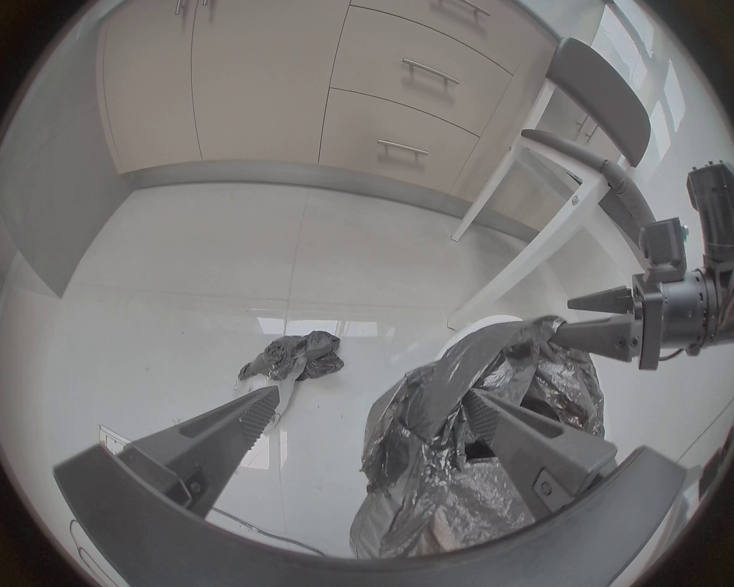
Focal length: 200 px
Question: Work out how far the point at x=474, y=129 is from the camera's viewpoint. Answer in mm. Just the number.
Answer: 431

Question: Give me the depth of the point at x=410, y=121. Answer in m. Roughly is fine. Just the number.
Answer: 0.43

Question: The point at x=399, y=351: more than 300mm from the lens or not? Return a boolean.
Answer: true

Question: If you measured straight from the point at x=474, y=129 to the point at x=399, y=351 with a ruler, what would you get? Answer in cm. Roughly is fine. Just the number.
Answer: 66

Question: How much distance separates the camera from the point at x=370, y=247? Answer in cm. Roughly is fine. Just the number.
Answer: 54

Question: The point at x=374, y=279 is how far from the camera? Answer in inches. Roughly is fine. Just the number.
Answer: 19

